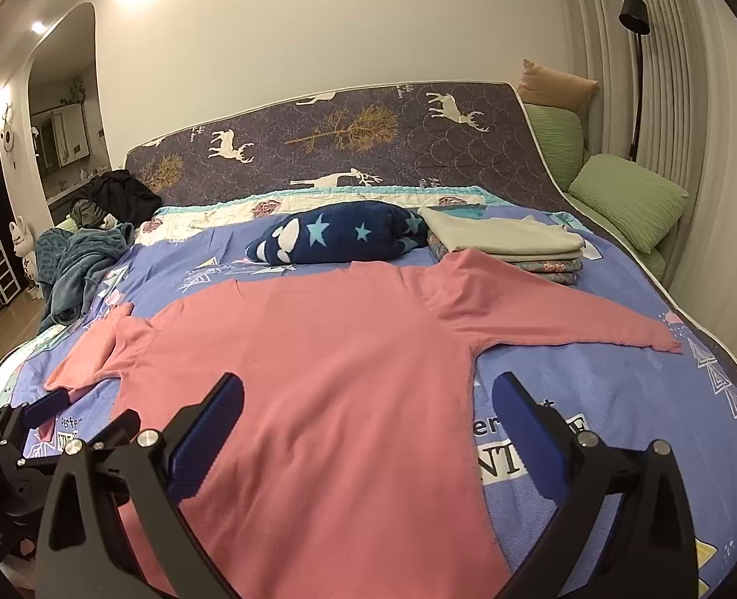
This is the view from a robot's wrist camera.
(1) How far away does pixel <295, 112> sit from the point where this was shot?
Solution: 1.115 meters
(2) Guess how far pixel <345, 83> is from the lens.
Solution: 1.114 meters
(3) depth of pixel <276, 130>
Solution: 1.116 meters
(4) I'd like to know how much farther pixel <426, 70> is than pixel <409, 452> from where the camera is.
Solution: 0.867 meters
